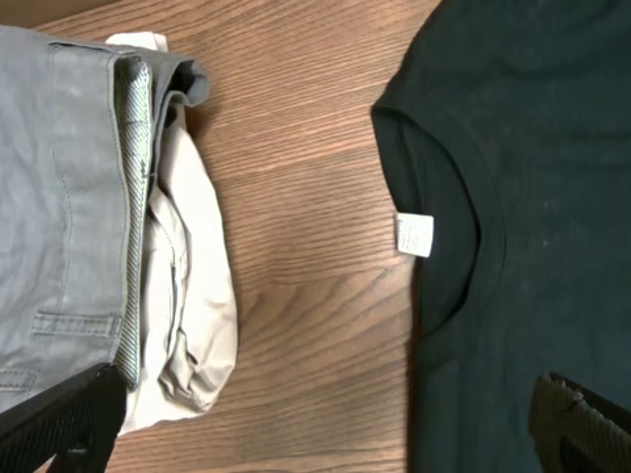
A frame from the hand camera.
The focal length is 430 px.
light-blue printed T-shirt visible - No
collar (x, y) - <435, 197>
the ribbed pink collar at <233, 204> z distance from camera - No ribbed pink collar visible
